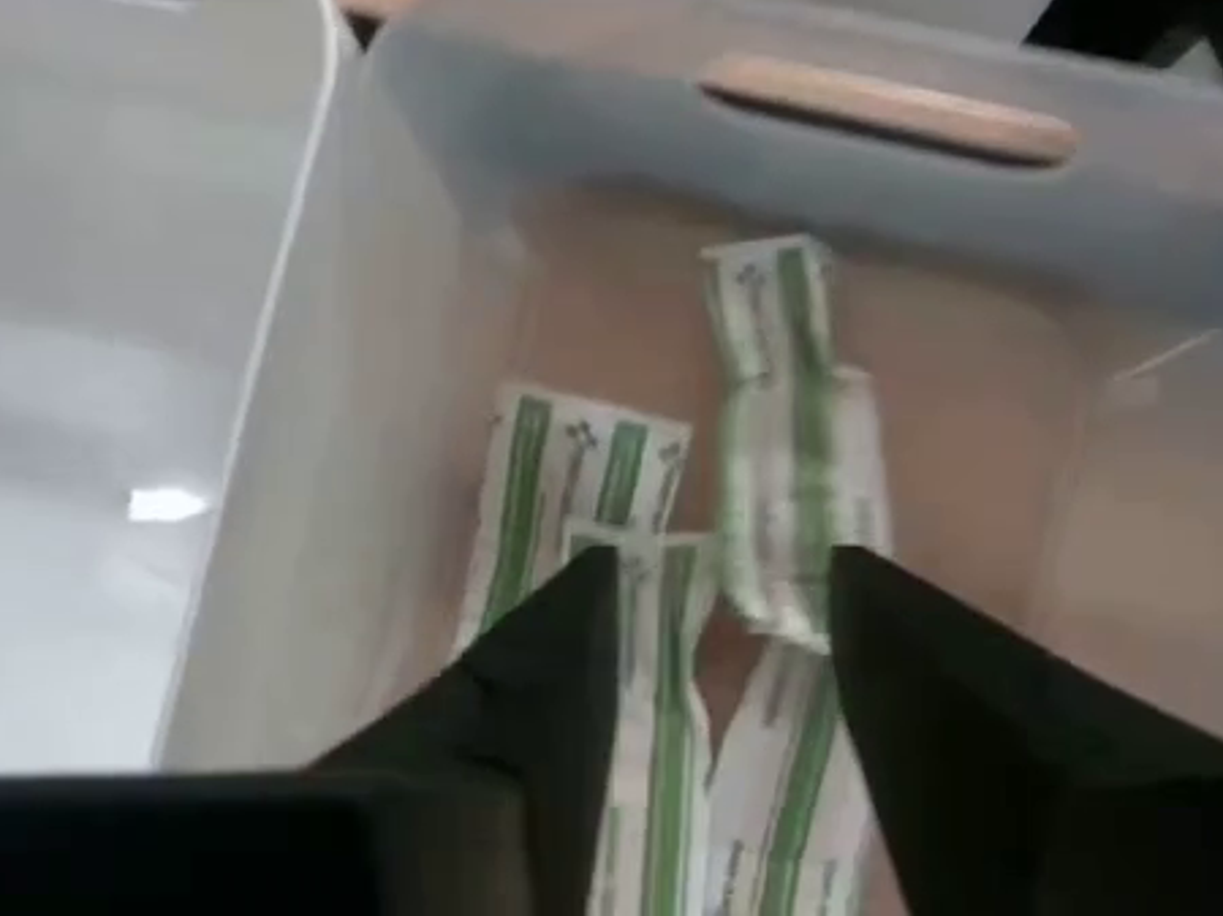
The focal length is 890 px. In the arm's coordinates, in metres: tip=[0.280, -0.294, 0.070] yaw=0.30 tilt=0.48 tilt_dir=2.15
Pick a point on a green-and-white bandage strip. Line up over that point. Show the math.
Green-and-white bandage strip: at (650, 862)
Where the gripper would land: (755, 558)
Error right in the image ≈ -0.022 m
Error up in the image ≈ -0.061 m
Image right, in the arm's axes = (cos(yaw), sin(yaw)) = (cos(0.30), sin(0.30)) = (0.955, 0.296)
Image up, in the arm's axes = (-sin(yaw), cos(yaw)) = (-0.296, 0.955)
Move = error right × image right + error up × image up = -0.022 × (0.955, 0.296) + (-0.061) × (-0.296, 0.955) = (-0.003, -0.065) m
New position = tip + move = (0.280, -0.294) + (-0.003, -0.065) = (0.277, -0.359) m
Length of the move = √((-0.003)² + (-0.065)²) = 0.065 m
Lined up to begin with (within 0.02 m)? 0.065 ≥ 0.02, so no
